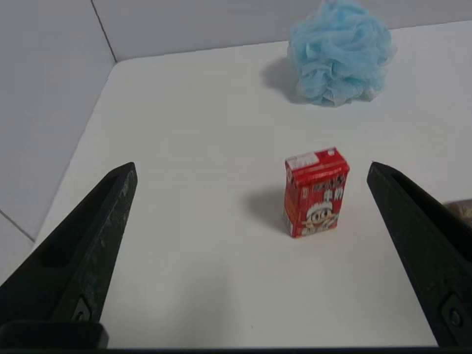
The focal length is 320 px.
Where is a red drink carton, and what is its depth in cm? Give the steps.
Location: (317, 170)
Edge pixels: (285, 192), (343, 193)
Size in pixels = √((343 - 285)² + (193 - 192)²) = 58 px
Actual size ≈ 5.0 cm
Distance from the camera = focal length × actual size / size in pixels = 320 × 5.0 / 58 = 27.6 cm
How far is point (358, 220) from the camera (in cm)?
32.4
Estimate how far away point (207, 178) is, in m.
0.387
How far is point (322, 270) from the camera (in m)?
0.295
